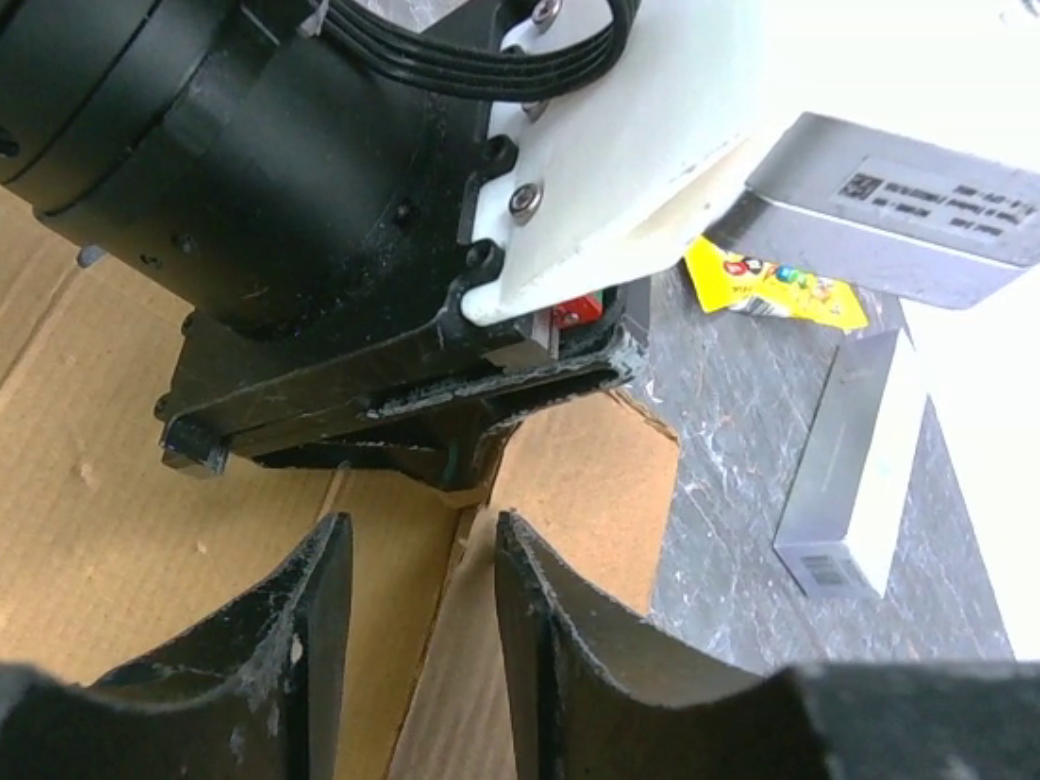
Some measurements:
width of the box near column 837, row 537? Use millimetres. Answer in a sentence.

The real-world width of the box near column 837, row 537 is close to 55 mm.

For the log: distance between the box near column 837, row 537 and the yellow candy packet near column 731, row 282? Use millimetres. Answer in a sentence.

The box near column 837, row 537 and the yellow candy packet near column 731, row 282 are 133 mm apart.

